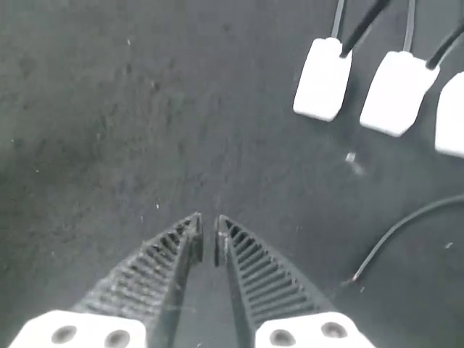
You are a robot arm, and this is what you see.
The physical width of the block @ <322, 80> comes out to 3.2 centimetres.
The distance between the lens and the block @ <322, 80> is 22.7 centimetres.
